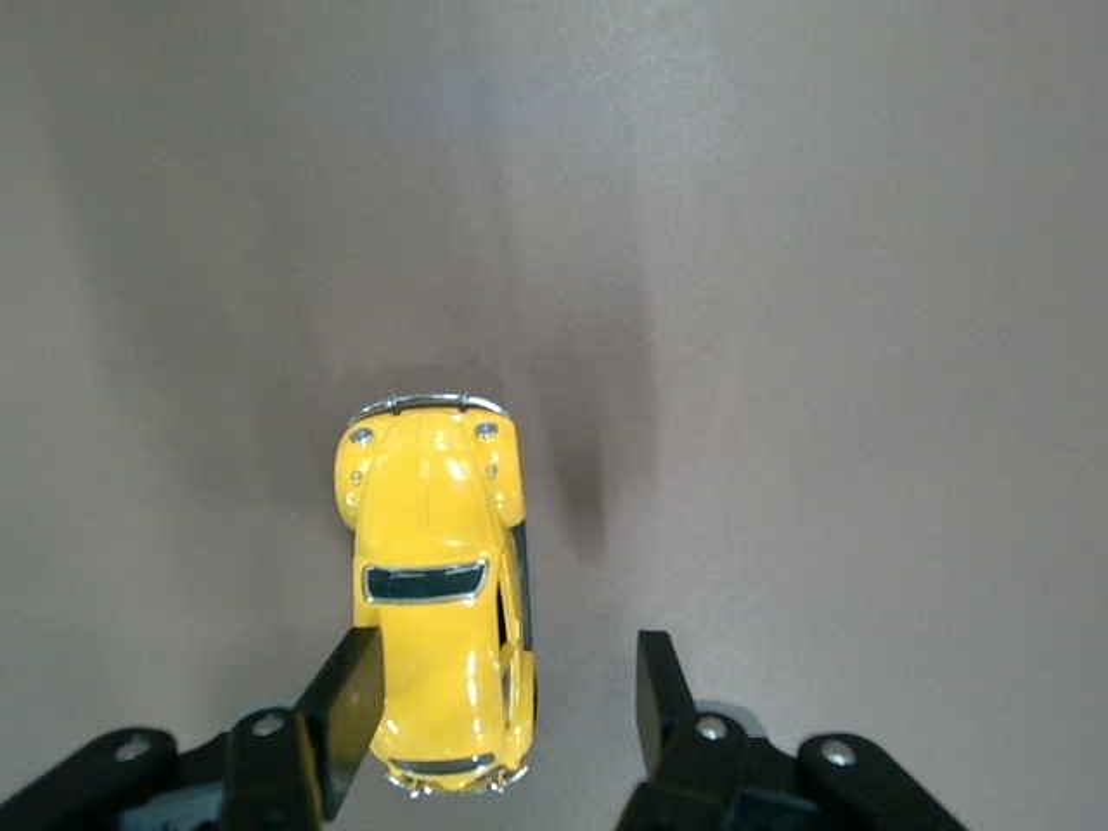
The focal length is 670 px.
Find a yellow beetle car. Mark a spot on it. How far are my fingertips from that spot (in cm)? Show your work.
Where the fingertips would meet: pixel (514, 662), depth ≈ 16.4 cm
Yellow beetle car: pixel (428, 480), depth ≈ 15.4 cm
Ahead = object depth - fingertip depth = 15.4 - 16.4 = -1.0 cm
Right of the fingertips ≈ -1.9 cm
Down from the fingertips ≈ -4.5 cm
Distance = √(ahead² + right² + down²) = √((-1.0)² + (-1.9)² + (-4.5)²) = 5.0 cm
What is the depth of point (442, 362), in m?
0.18
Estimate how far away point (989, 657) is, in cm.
19.5
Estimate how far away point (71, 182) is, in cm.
16.7
